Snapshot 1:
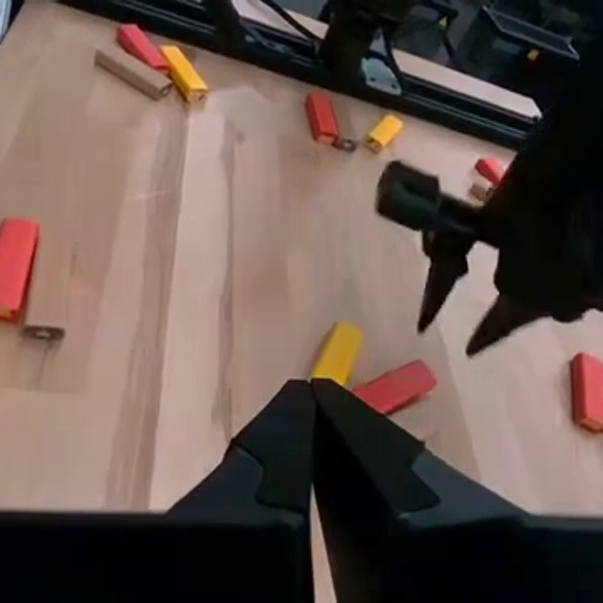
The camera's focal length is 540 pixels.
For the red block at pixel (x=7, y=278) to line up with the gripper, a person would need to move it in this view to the right.
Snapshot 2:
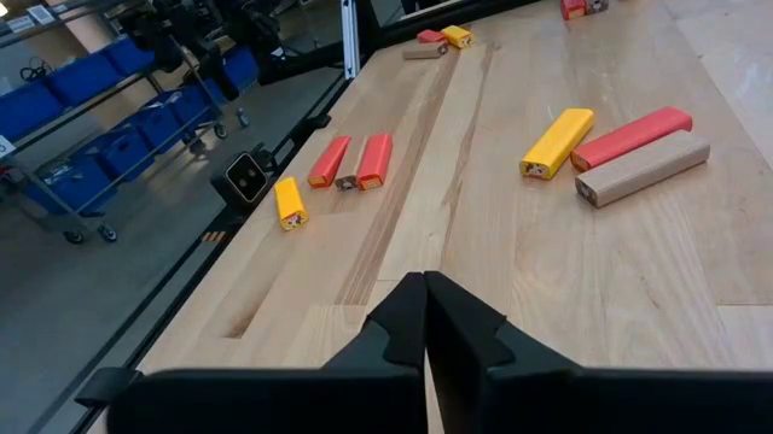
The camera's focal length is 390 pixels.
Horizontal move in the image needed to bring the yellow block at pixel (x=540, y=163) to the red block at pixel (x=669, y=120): right.
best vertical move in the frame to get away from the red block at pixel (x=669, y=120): down
